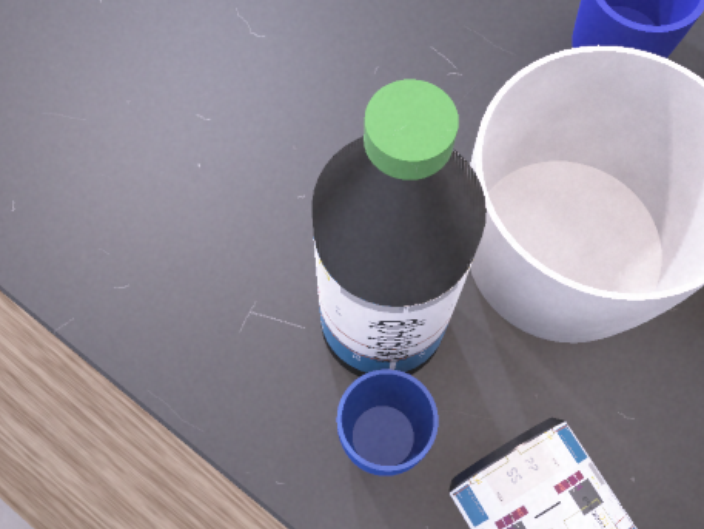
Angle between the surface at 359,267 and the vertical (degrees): 26
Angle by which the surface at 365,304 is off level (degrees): 90
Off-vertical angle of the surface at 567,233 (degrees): 90
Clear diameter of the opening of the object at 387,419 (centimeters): 4.4
